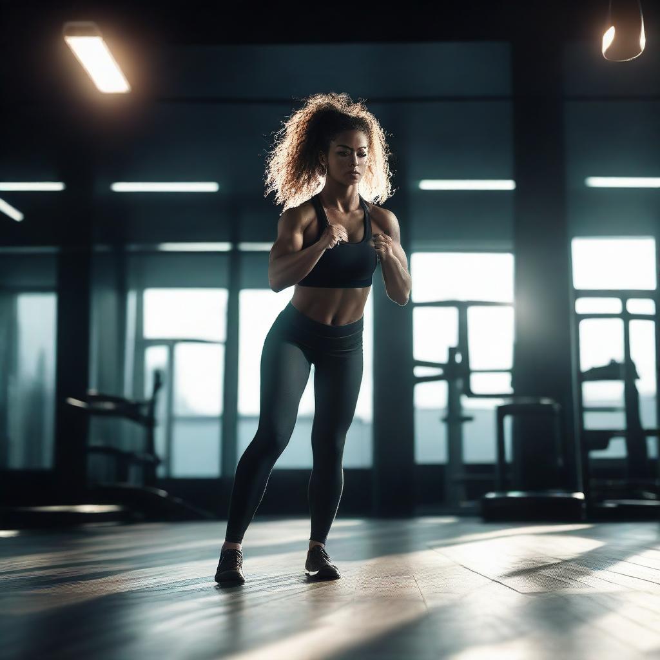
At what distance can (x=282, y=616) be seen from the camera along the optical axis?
1.32 metres

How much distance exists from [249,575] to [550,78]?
4367 mm

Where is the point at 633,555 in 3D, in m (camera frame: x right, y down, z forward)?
(0.93, 0.69, 2.39)

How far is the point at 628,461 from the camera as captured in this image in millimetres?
5465

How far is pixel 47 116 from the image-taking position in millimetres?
6016

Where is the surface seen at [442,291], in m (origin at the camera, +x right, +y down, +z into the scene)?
(1.14, -0.40, 7.91)

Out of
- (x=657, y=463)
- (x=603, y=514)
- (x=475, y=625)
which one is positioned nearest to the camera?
(x=475, y=625)

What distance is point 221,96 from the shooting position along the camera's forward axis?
5926 mm

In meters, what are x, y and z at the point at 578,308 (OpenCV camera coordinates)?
(1.88, -0.16, 5.91)

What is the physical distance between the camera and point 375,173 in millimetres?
2268

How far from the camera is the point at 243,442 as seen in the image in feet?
26.1

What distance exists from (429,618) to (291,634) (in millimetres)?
265

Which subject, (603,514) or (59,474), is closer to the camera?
(603,514)

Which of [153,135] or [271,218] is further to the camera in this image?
[271,218]

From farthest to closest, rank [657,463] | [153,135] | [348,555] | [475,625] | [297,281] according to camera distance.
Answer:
[657,463] → [153,135] → [348,555] → [297,281] → [475,625]

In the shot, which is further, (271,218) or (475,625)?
(271,218)

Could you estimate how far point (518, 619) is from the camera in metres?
1.27

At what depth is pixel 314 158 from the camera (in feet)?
7.07

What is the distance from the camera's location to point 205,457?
7.87 m

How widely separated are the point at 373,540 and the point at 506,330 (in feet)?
15.7

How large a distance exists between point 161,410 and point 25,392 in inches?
60.1

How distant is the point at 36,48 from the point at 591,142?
454 cm

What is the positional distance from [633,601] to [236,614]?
0.74m
